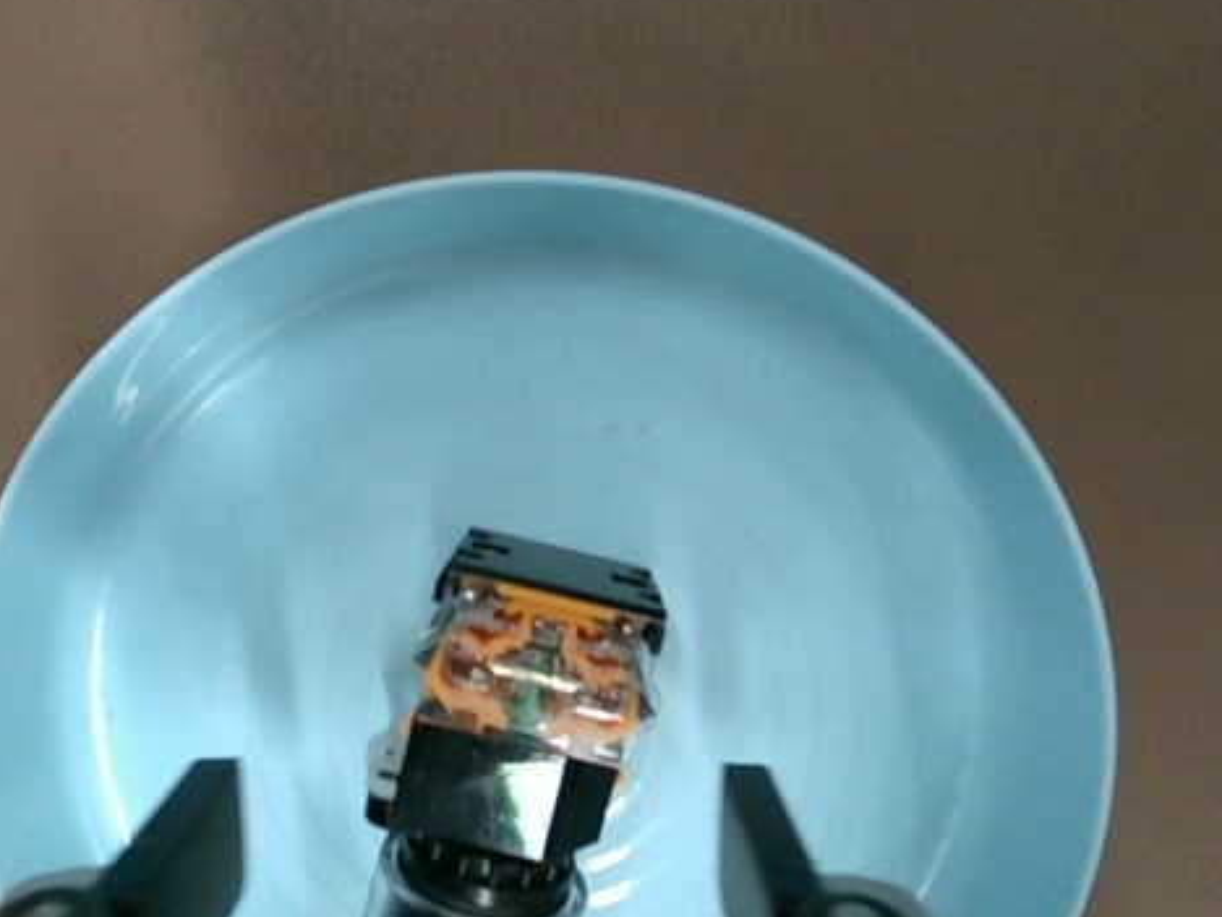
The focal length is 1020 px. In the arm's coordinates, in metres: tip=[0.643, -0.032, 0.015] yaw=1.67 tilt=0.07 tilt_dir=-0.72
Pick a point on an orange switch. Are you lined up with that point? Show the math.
Orange switch: pixel (531, 704)
Where the gripper would land: (480, 835)
Offset right in the image ~ 0.010 m
Offset up in the image ~ 0.027 m
Image right, in the arm's axes = (cos(yaw), sin(yaw)) = (cos(1.67), sin(1.67)) = (-0.099, 0.995)
Image up, in the arm's axes = (-sin(yaw), cos(yaw)) = (-0.995, -0.099)
Move = offset right * image right + offset up * image up = 0.010 * (-0.099, 0.995) + 0.027 * (-0.995, -0.099) = (-0.028, 0.007) m
Target = tip + move = (0.643, -0.032) + (-0.028, 0.007) = (0.615, -0.025) m
Distance to move = sqrt((-0.028)**2 + 0.007**2) = 0.029 m
Lined up (within 0.02 m)? 0.029 >= 0.02, so no
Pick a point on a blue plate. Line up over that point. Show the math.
Blue plate: pixel (536, 338)
Where the gripper would land: (480, 835)
Offset right in the image ~ 0.010 m
Offset up in the image ~ 0.079 m
Image right, in the arm's axes = (cos(yaw), sin(yaw)) = (cos(1.67), sin(1.67)) = (-0.099, 0.995)
Image up, in the arm's axes = (-sin(yaw), cos(yaw)) = (-0.995, -0.099)
Move = offset right * image right + offset up * image up = 0.010 * (-0.099, 0.995) + 0.079 * (-0.995, -0.099) = (-0.080, 0.002) m
Target = tip + move = (0.643, -0.032) + (-0.080, 0.002) = (0.563, -0.030) m
Distance to move = sqrt((-0.080)**2 + 0.002**2) = 0.080 m
Lined up already (within 0.02 m)? 0.080 >= 0.02, so no
